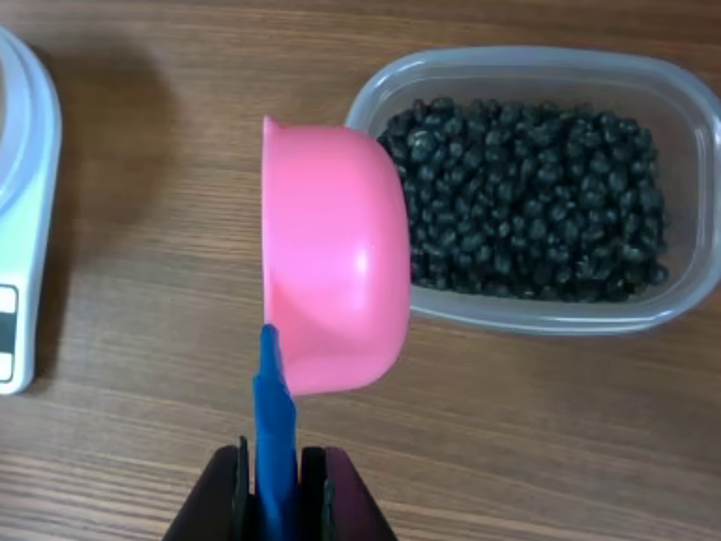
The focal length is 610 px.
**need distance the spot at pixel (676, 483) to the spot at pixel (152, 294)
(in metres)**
0.290 metres

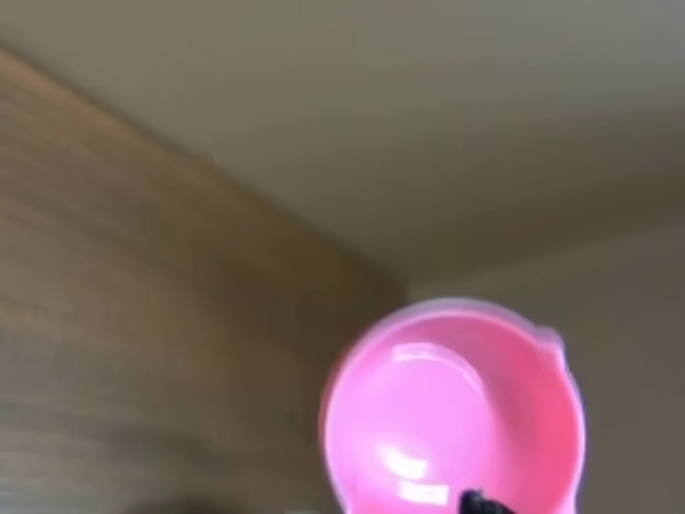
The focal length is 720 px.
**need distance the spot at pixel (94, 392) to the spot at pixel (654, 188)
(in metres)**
0.607 metres

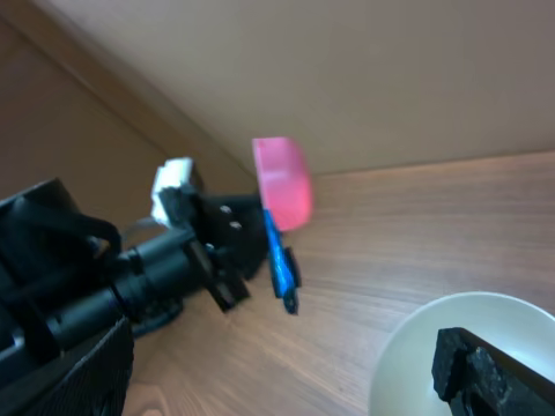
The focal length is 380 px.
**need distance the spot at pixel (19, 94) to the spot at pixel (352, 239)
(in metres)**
0.729 metres

